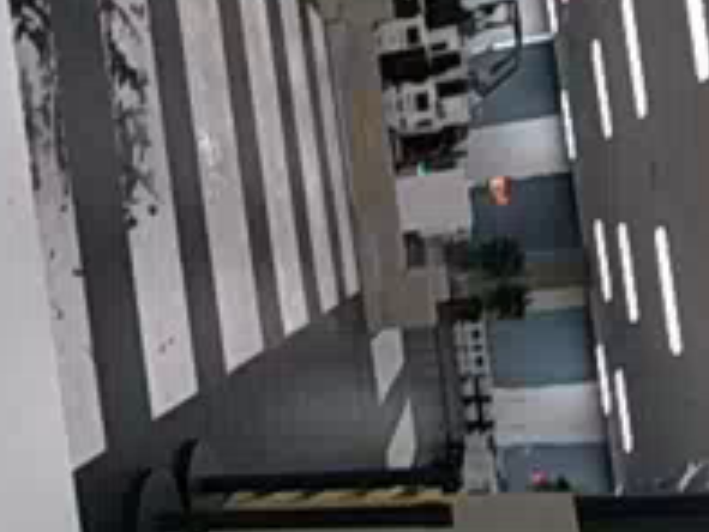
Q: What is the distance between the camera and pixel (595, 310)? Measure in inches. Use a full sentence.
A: The camera sees pixel (595, 310) at a depth of 561.7 inches.
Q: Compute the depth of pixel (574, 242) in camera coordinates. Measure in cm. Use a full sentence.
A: Pixel (574, 242) has a depth from the camera of 1485.1 centimetres.
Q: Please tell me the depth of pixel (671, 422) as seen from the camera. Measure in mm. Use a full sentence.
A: The depth of pixel (671, 422) is 9179 millimetres.
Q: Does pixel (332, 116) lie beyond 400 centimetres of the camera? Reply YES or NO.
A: YES
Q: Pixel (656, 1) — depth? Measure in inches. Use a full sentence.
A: From where the picture was taken, pixel (656, 1) is about 281.4 inches away.
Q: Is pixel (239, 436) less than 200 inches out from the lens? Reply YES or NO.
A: YES
